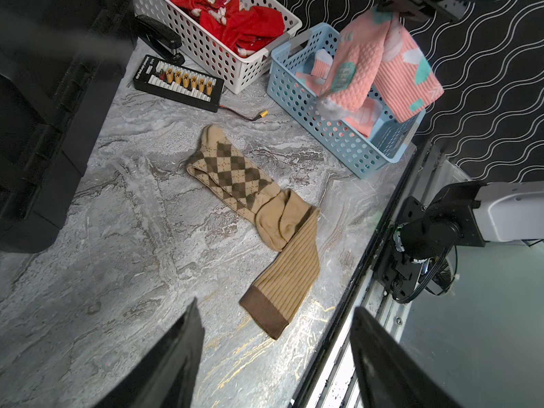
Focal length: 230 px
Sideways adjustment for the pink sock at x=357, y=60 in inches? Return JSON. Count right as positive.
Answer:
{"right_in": 5}
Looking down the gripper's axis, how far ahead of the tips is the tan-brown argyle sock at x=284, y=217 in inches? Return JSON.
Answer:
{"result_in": 10}
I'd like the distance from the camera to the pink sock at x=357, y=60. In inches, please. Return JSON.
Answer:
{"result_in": 14}
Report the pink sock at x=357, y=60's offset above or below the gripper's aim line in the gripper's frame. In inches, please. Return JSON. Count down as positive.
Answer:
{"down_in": -4}
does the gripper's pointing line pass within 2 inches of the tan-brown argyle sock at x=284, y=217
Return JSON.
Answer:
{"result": false}
